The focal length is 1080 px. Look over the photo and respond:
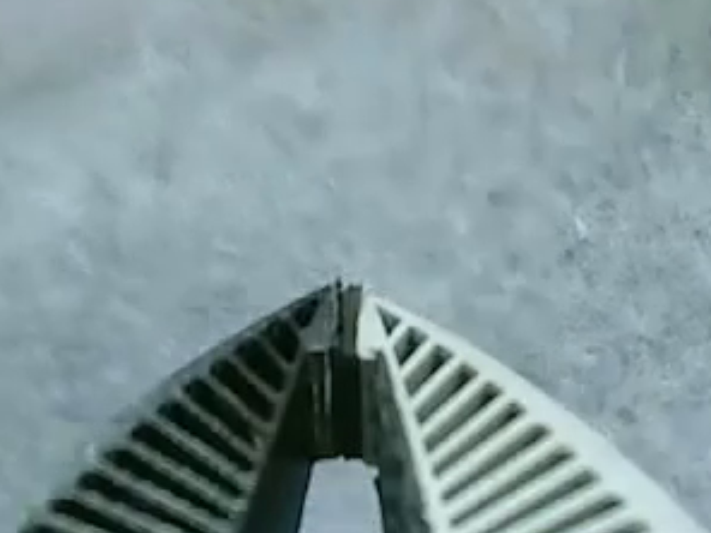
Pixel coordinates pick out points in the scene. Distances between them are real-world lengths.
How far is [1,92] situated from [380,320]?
0.532ft

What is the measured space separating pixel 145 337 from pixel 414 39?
8.2 centimetres

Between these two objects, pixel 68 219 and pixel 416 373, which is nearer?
pixel 416 373

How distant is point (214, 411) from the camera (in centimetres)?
10.9

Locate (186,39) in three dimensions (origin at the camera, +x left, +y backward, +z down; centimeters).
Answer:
(3.8, -23.9, -5.0)

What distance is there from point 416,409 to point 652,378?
9.5cm

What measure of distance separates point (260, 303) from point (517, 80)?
68mm

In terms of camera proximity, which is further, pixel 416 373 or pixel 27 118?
pixel 27 118

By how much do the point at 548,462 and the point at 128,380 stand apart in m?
0.140

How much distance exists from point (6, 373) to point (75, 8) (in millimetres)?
85

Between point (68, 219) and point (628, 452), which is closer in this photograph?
point (628, 452)

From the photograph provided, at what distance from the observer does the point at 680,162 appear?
0.196 meters

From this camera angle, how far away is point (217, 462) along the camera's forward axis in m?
0.100

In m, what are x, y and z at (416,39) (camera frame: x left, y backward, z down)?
(-0.013, -0.220, -0.047)

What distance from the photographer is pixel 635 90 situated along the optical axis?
20.2 centimetres

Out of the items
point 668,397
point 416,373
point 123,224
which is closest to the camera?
point 416,373

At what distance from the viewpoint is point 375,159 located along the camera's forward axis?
21.7 cm

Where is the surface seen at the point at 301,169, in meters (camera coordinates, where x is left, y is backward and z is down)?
(0.011, -0.222, -0.020)

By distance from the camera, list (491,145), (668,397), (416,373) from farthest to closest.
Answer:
(491,145) > (668,397) > (416,373)

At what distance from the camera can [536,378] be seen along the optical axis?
196mm

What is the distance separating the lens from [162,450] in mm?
104

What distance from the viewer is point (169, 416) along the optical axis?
0.107 m

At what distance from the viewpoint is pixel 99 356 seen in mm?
226
